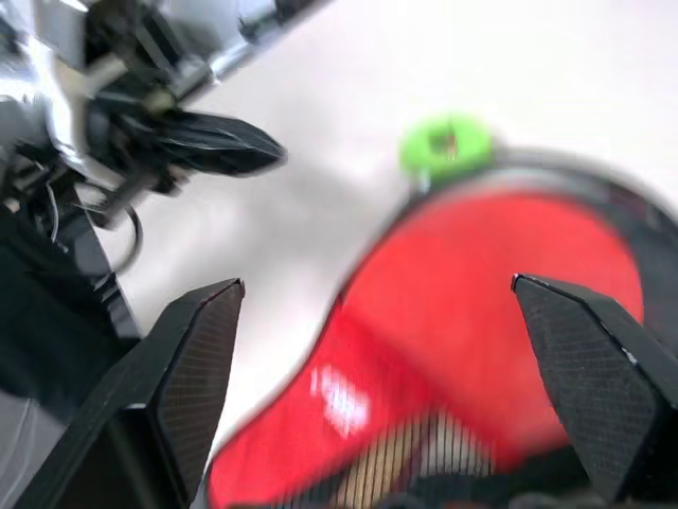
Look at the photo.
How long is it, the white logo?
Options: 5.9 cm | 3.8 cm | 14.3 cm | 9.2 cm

3.8 cm

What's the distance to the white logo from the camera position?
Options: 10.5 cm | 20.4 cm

20.4 cm

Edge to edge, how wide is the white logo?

1.9 cm

